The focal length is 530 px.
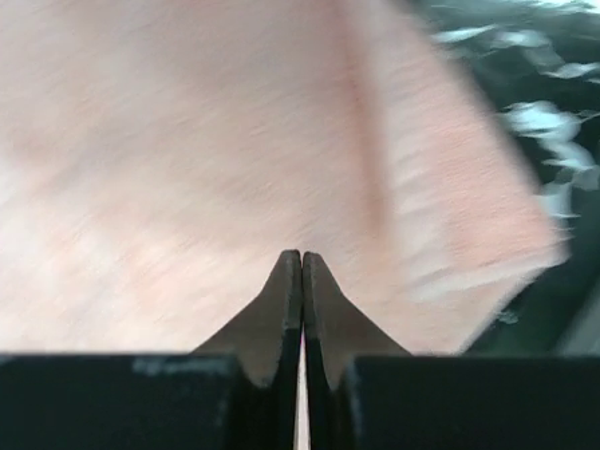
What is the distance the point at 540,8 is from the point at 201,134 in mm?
117

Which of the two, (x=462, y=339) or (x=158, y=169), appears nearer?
(x=158, y=169)

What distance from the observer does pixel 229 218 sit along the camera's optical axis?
20.5 centimetres

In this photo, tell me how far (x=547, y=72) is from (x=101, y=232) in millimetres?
176

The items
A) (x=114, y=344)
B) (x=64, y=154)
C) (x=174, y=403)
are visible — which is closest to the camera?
(x=174, y=403)

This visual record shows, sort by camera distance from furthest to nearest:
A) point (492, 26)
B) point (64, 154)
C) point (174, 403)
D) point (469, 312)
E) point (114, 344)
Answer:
point (114, 344), point (469, 312), point (64, 154), point (492, 26), point (174, 403)

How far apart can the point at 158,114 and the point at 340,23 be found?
0.070 meters

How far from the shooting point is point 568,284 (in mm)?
215

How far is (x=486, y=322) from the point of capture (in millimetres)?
229

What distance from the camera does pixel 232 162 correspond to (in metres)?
0.191

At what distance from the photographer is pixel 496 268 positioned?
0.177 metres

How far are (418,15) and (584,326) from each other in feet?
0.539

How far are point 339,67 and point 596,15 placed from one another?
79 mm

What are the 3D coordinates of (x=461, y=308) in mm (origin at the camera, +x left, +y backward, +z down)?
(-68, -222, 35)

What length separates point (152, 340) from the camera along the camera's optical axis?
0.819ft

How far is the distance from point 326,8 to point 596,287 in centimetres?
16.1

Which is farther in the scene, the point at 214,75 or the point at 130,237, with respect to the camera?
the point at 130,237

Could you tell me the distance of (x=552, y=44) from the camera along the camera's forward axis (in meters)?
0.158

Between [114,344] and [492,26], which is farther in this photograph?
[114,344]

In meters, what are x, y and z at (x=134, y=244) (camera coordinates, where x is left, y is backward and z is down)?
(0.068, -0.216, 0.008)

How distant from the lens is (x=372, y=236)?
205 mm

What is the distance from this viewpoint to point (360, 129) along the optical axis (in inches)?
7.01

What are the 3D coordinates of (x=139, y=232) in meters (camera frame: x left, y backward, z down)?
(0.064, -0.213, 0.003)
